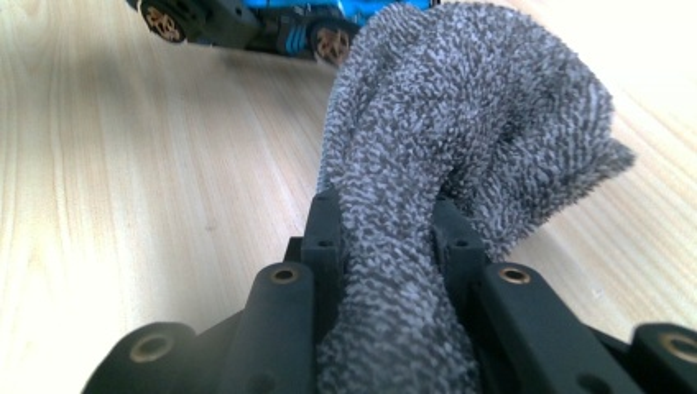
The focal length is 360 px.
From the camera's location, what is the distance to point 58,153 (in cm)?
19.4

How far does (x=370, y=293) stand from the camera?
7.1 cm

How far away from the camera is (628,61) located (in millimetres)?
197

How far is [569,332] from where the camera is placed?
0.054 m

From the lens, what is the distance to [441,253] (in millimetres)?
77

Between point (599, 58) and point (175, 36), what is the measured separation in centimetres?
22.5

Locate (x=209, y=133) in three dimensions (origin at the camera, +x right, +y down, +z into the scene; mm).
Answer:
(-75, -34, 193)

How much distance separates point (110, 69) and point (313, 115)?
14.3cm

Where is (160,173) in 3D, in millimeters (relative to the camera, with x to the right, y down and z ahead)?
(-96, -12, 182)

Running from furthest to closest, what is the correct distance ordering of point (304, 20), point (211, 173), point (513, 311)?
1. point (211, 173)
2. point (304, 20)
3. point (513, 311)

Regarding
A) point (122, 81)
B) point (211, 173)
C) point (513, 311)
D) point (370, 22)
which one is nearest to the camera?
point (513, 311)

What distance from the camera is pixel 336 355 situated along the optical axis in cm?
6.6

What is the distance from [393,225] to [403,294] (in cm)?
1.7

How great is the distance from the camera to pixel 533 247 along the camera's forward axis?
0.487 feet

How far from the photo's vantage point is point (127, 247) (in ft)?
0.531

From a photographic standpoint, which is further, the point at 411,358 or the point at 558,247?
the point at 558,247

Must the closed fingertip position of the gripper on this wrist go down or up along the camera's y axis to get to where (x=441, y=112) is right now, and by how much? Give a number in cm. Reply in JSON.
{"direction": "up", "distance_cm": 2.9}

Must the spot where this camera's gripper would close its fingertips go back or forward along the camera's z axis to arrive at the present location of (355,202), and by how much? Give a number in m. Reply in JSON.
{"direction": "back", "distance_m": 0.026}

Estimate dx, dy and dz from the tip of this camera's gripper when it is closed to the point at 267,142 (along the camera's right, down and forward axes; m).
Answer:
(-0.051, -0.035, 0.075)

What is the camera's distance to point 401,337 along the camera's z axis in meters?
0.065

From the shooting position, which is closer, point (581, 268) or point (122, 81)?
point (581, 268)

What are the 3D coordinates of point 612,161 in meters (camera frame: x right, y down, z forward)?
(0.068, -0.009, 0.091)

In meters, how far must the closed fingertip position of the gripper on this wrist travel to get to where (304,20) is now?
0.083

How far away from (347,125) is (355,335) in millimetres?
60

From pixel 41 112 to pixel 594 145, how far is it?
0.907 feet

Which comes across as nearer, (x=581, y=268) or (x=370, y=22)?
(x=370, y=22)

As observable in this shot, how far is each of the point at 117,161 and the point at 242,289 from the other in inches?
4.12
